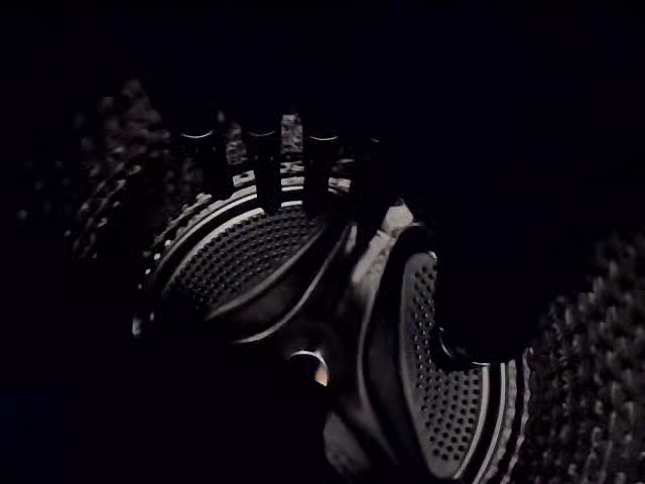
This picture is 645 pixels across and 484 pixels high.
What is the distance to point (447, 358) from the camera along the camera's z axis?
13.4cm

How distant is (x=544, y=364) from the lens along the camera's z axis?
0.353 feet

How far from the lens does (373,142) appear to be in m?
0.069

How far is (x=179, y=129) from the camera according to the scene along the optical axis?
0.325ft

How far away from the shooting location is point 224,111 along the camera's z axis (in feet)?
0.323

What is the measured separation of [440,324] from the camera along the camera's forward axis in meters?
0.082

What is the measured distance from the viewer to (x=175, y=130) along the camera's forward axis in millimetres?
100

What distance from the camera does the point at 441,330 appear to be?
82 mm

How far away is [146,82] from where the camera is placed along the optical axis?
8.2 cm
